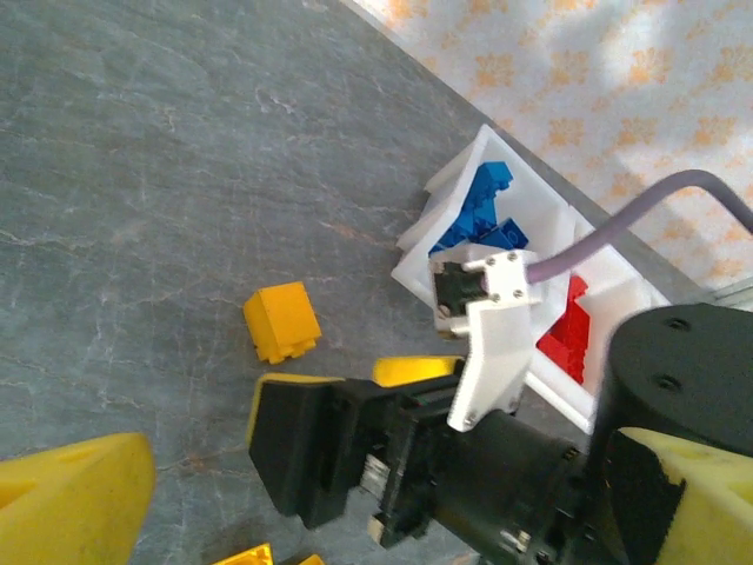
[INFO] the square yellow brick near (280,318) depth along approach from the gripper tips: 17.6 centimeters.
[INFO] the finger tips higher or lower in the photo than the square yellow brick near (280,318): Lower.
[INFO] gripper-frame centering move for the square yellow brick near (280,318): Left: 5.9 centimeters / down: 7.1 centimeters.
